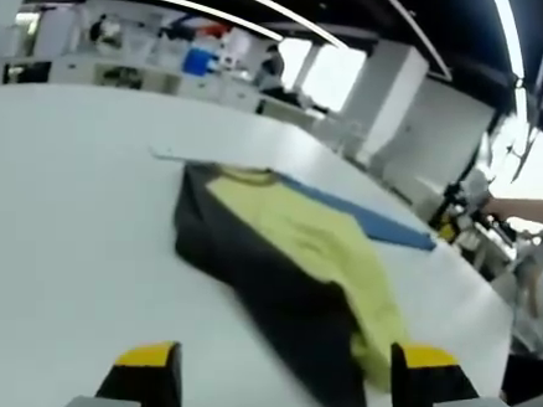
Subtracting the depth of the spot at pixel x=461, y=226 from that of the spot at pixel x=321, y=22 gives 409.8 cm.
Going straight from the spot at pixel x=477, y=314 to the spot at pixel x=339, y=77 covers 566.3 cm.
In this image, the depth of the spot at pixel x=205, y=346 is roughly 16.7 cm.
In this image, the depth of the spot at pixel x=477, y=314 is roughly 36.1 cm.
Between the spot at pixel x=345, y=109 and the spot at pixel x=339, y=77, the one that comes first in depth is the spot at pixel x=345, y=109.
Measured from the camera, the spot at pixel x=133, y=109 is 59.5 cm away.
distance from the spot at pixel x=321, y=22 to the spot at pixel x=133, y=109 is roughly 558.0 cm
